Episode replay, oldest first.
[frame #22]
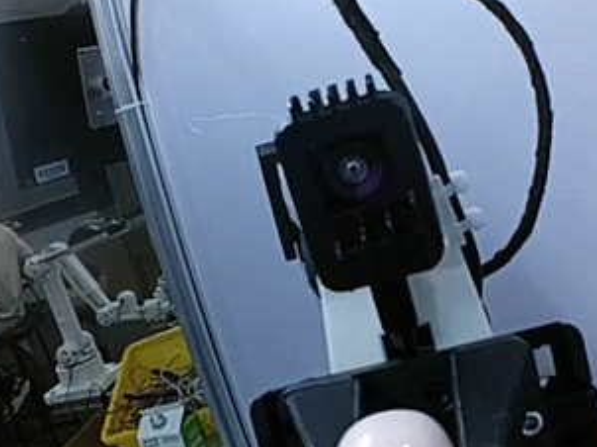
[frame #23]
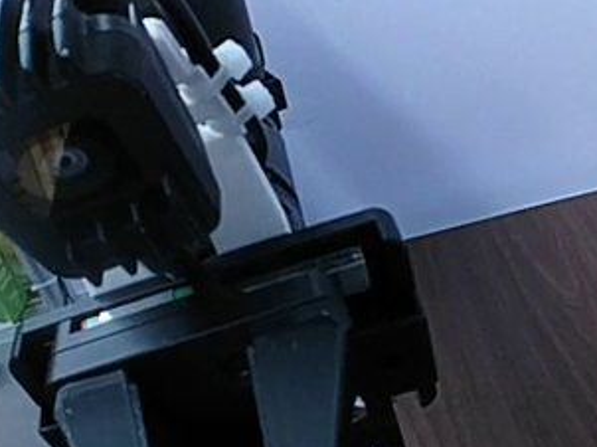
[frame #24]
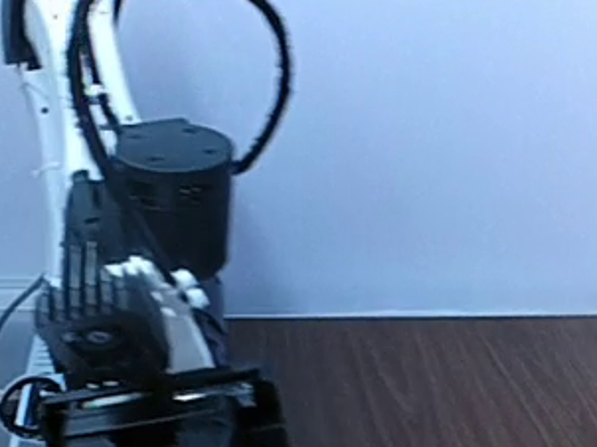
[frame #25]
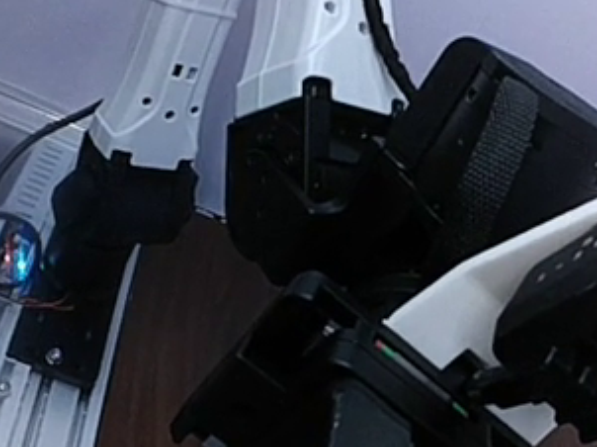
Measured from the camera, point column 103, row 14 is 609 millimeters away.
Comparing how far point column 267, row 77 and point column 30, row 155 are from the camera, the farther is point column 30, row 155.
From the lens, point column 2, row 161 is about 584 millimeters away.
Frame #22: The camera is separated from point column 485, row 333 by 196 millimeters.
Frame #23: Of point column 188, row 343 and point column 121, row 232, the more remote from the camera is point column 188, row 343.
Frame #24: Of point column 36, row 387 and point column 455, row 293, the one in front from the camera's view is point column 36, row 387.
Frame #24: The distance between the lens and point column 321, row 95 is 730 millimeters.
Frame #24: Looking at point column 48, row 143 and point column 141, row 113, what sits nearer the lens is point column 48, row 143.
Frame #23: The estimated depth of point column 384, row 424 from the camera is 160 millimeters.
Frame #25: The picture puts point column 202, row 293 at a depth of 601 millimeters.
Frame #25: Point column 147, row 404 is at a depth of 483 millimeters.
